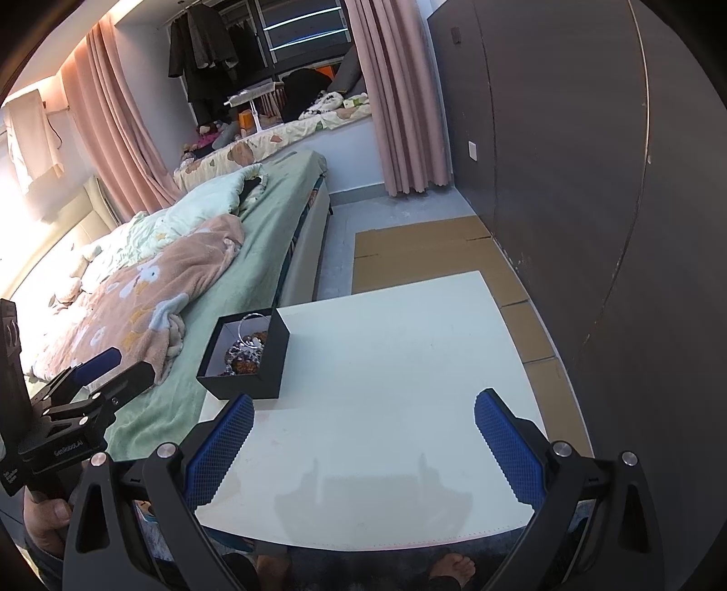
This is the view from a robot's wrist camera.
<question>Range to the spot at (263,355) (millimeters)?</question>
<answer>Around 333 mm.</answer>
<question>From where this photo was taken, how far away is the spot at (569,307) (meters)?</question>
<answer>I'd say 0.654 m.</answer>
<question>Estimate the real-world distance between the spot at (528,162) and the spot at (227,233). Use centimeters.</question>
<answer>~95.6 cm</answer>
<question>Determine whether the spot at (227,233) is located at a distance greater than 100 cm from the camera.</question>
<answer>nope</answer>
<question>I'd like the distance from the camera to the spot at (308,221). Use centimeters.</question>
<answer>Depth: 115.1 cm.</answer>
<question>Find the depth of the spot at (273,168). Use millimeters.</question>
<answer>Around 1340 mm.</answer>
